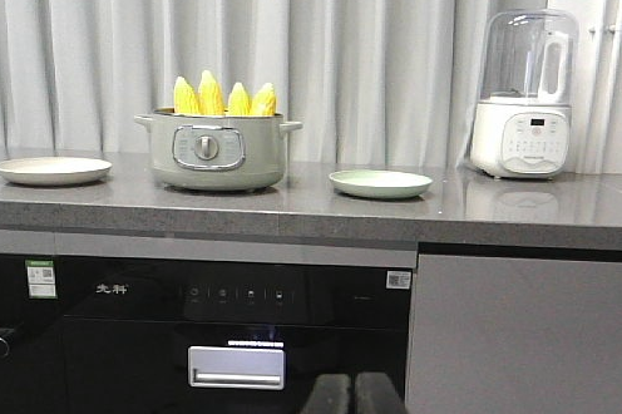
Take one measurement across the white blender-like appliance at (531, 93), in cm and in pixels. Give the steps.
Real size ≈ 21.2 cm
Edge pixels: (482, 89), (568, 97)
Size in pixels = √((568 - 482)² + (97 - 89)²) = 86 px
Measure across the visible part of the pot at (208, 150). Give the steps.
Real size ≈ 23.8 cm
Edge pixels: (150, 148), (284, 154)
Size in pixels = √((284 - 150)² + (154 - 148)²) = 134 px
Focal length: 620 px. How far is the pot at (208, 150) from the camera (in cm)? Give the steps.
Depth = focal length · real size / size in pixels = 620 · 23.8 / 134 = 110.1 cm
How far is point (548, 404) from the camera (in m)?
1.095
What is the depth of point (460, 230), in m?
1.002
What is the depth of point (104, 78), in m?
1.572
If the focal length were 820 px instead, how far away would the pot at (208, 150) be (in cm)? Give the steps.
Depth = focal length · real size / size in pixels = 820 · 23.8 / 134 = 145.6 cm
